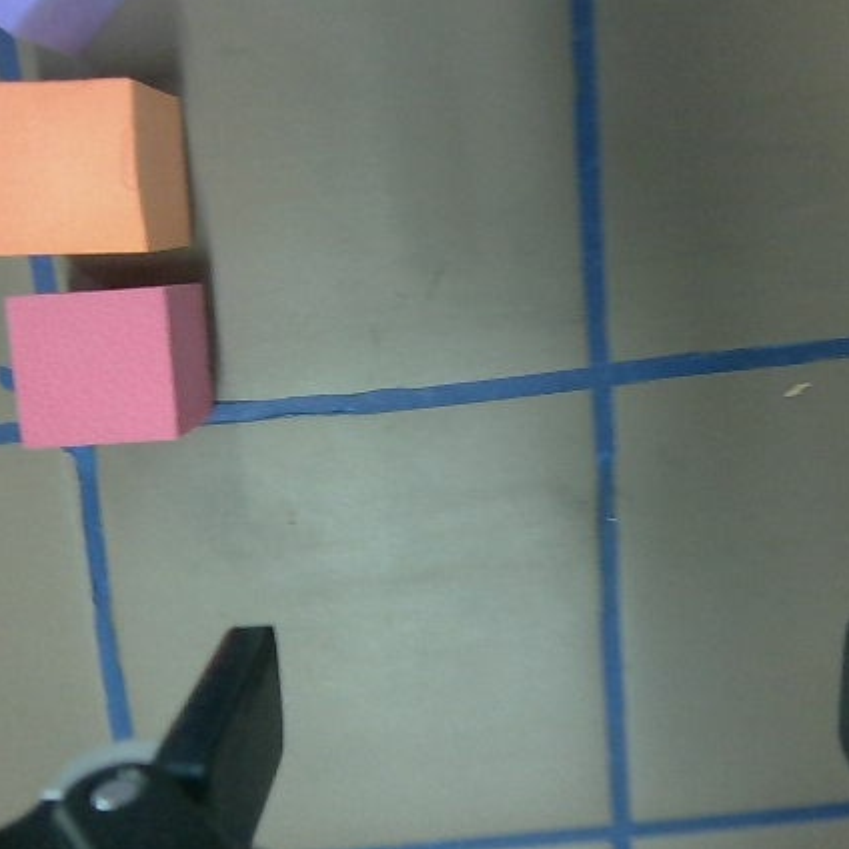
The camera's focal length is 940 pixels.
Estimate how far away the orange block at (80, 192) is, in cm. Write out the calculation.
Actual size ≈ 6.1 cm
Endpoints: (77, 81), (83, 254)
Size in the image = sqrt((83 - 77)^2 + (254 - 81)^2) = 173 px
Distance = focal length * actual size / size in the image = 940 * 6.1 / 173 = 33.1 cm
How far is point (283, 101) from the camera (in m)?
0.394
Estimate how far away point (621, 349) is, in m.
0.420
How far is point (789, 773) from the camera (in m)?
0.470
